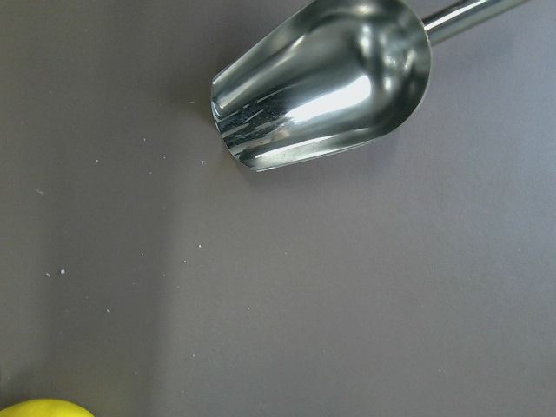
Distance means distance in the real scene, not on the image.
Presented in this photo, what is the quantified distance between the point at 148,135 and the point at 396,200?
0.193 m

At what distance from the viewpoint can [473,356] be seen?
0.332 metres

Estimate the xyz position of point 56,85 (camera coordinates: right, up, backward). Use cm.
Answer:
(-15.8, 8.6, -28.4)

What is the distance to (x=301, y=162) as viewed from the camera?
0.995 feet

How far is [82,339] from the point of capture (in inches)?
12.09

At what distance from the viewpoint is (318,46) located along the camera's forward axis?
26.5 cm

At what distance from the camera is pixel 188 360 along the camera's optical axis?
0.315 metres

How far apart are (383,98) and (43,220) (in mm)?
259

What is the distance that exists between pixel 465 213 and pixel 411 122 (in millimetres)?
84

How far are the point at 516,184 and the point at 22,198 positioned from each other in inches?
14.79

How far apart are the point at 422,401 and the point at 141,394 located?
9.01 inches

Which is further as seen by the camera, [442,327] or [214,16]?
[442,327]

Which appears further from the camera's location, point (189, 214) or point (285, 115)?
point (189, 214)

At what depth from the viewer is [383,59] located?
26.9 cm

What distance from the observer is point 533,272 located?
327 millimetres

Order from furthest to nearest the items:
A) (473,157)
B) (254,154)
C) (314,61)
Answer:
1. (473,157)
2. (254,154)
3. (314,61)

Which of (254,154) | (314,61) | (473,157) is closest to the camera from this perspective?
(314,61)

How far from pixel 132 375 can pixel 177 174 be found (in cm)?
16.2

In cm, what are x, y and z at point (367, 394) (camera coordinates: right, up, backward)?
(7.3, -15.4, -32.9)

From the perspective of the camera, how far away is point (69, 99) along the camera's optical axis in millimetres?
286

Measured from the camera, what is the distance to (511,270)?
0.325 metres

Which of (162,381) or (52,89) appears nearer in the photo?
(52,89)

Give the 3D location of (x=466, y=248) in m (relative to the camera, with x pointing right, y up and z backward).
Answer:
(0.150, -0.033, -0.320)
